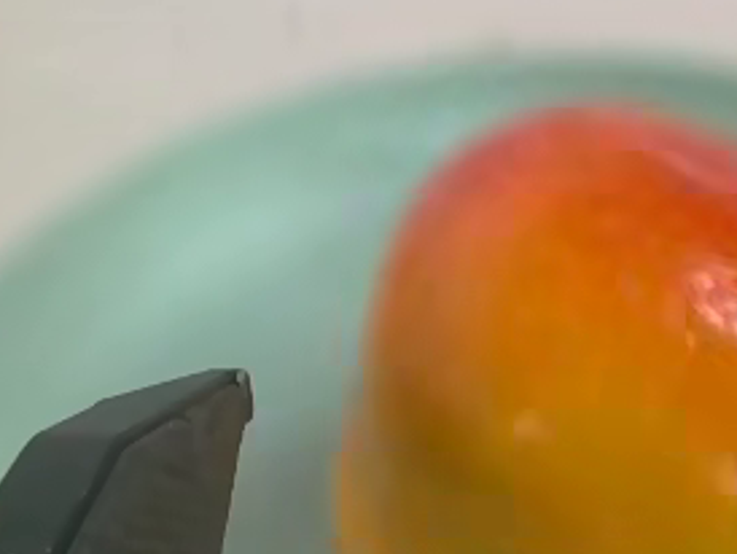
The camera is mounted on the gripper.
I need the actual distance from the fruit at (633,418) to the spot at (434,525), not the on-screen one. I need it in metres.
About 0.021 metres.
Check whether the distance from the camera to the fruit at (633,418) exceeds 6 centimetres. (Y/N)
Y.
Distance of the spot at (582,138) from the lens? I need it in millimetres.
About 106 millimetres.
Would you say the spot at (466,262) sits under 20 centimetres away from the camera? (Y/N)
Y.
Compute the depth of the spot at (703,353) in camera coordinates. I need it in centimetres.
About 8.8 centimetres.
